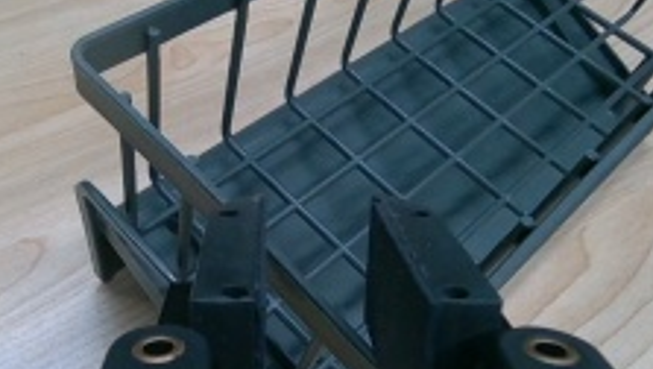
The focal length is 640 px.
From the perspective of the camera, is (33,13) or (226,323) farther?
(33,13)

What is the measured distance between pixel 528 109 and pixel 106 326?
0.646ft

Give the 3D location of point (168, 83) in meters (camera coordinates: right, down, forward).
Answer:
(-0.067, -0.042, 0.264)

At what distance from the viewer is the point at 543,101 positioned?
0.963ft

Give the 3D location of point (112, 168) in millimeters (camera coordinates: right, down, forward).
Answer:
(-81, -6, 233)

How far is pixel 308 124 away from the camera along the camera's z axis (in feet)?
0.81

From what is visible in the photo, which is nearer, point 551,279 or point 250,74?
point 551,279

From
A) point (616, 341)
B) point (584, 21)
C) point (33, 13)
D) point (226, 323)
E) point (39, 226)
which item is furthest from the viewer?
point (584, 21)

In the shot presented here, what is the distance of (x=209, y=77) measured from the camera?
27.1 centimetres

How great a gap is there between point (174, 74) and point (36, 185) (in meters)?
0.08

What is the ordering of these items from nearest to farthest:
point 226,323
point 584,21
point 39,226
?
point 226,323 → point 39,226 → point 584,21

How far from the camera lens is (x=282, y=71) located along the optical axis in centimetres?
28.2

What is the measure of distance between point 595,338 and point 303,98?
0.14m

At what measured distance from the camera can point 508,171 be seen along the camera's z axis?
26.3 centimetres

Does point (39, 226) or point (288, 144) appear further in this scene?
point (288, 144)

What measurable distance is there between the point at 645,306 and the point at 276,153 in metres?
0.15

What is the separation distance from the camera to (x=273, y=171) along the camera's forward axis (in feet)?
0.78

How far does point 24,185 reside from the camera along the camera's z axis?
0.22m

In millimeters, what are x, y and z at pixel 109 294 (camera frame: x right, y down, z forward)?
(-72, 37, 204)

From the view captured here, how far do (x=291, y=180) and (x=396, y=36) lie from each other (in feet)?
0.30

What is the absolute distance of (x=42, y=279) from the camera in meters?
0.20

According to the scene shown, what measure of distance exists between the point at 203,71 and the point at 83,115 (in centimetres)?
5.5

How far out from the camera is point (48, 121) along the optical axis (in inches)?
9.42
